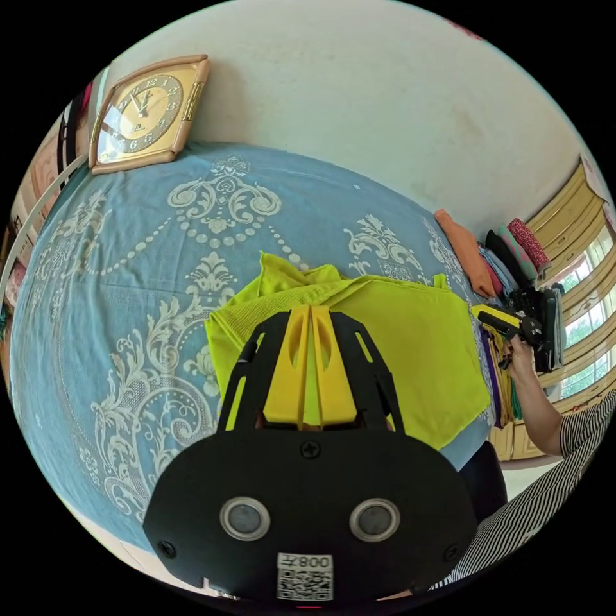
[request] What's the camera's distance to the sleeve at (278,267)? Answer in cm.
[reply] 27.5 cm.
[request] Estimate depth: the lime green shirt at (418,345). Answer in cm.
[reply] 34.8 cm.
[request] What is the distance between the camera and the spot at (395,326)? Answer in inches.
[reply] 13.6 in.
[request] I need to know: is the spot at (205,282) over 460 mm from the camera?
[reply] No.
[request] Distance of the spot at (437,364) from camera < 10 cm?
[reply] No.
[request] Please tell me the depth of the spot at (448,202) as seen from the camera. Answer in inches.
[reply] 29.3 in.
